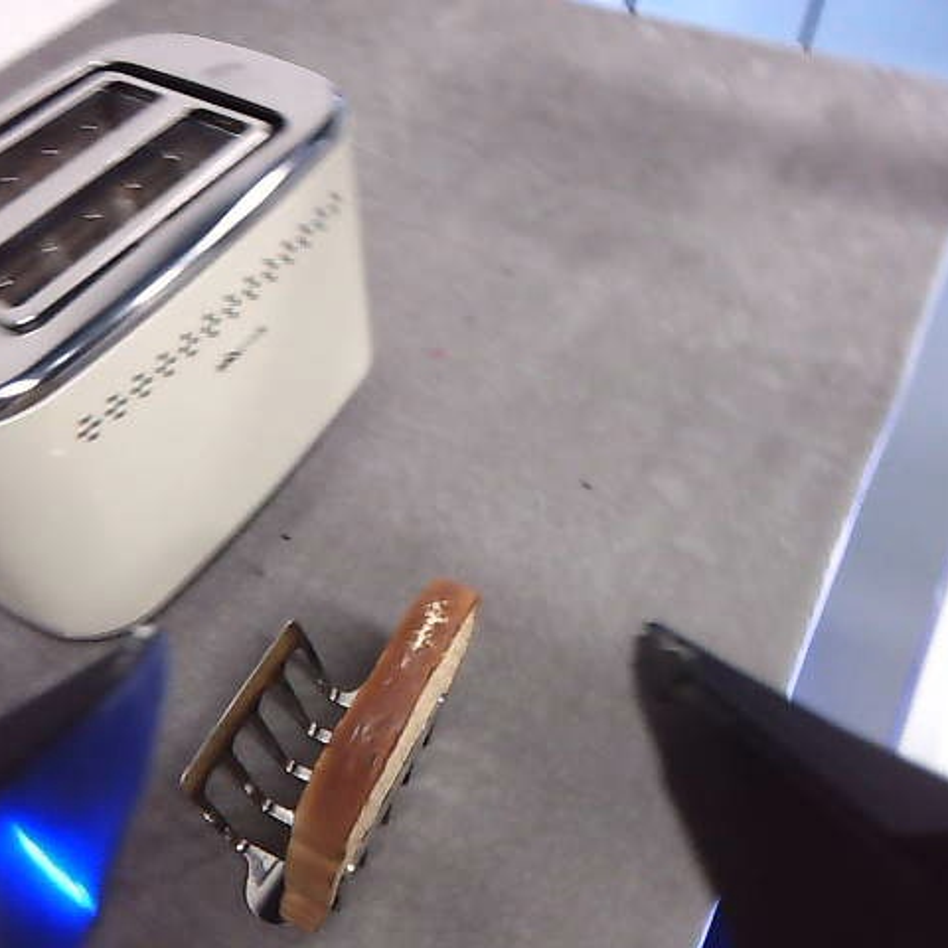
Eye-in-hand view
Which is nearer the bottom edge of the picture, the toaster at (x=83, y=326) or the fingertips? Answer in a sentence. The fingertips are nearer the bottom of the picture than the toaster at (x=83, y=326).
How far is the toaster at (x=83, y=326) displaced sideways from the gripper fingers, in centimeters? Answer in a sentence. The TCP must translate sideways to align with the toaster at (x=83, y=326), by 11.5 centimeters left.
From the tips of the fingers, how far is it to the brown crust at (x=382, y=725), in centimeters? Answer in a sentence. The distance separating the brown crust at (x=382, y=725) from the fingertips is 13.6 centimeters.
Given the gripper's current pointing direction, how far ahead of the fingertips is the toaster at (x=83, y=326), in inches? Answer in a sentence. Along the tool axis, the toaster at (x=83, y=326) sits beyond the tool tip by 8.1 inches.
